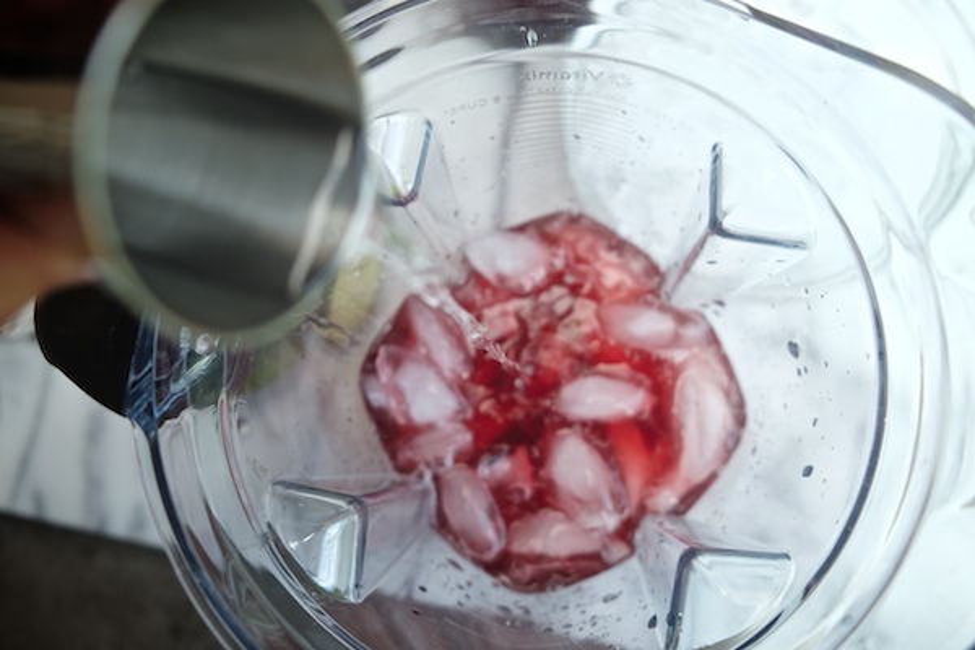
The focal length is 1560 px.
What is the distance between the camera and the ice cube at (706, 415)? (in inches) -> 16.5 in
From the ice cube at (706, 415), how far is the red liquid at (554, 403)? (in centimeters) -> 4.1 cm
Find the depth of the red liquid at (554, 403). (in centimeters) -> 42.9 cm
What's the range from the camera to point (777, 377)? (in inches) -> 16.4 in
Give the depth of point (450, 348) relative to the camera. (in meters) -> 0.426 m
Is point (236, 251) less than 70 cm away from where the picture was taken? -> yes
